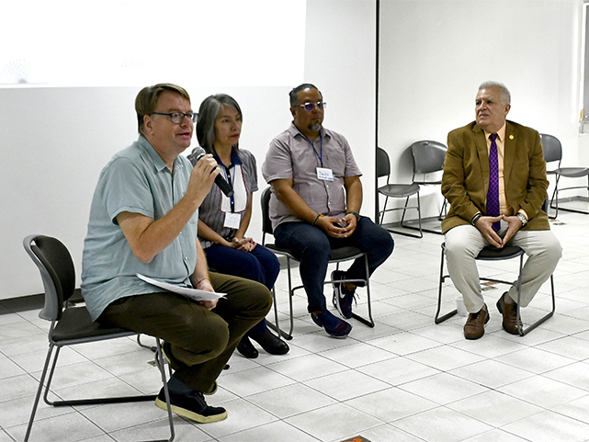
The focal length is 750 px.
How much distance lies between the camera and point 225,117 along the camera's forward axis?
140 inches

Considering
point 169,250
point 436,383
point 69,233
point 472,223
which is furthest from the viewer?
point 69,233

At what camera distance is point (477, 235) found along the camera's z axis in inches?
154

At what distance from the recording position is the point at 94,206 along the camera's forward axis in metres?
2.61

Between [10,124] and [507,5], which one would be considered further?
[507,5]

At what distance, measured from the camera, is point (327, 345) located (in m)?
3.83

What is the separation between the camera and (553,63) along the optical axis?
836 centimetres

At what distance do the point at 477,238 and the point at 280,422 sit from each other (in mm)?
1596

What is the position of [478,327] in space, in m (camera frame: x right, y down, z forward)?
(0.95, 0.55, 3.90)

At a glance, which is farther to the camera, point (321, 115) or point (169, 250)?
point (321, 115)

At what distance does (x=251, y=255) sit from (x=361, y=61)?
273cm

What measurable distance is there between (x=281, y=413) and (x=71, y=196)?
7.74 ft

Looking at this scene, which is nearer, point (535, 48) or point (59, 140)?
point (59, 140)

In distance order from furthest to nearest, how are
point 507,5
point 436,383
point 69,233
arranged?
1. point 507,5
2. point 69,233
3. point 436,383

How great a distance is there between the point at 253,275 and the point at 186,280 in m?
0.75

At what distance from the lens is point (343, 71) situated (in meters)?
5.75

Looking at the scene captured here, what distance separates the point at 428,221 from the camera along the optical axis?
754cm

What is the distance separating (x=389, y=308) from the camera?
451cm

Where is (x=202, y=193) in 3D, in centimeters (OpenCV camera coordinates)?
(-31, -9, 251)

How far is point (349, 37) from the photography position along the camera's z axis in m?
5.74

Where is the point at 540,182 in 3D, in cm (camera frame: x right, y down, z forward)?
(133, -21, 407)

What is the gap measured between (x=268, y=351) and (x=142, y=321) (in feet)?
3.96

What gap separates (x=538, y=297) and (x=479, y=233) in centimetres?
98
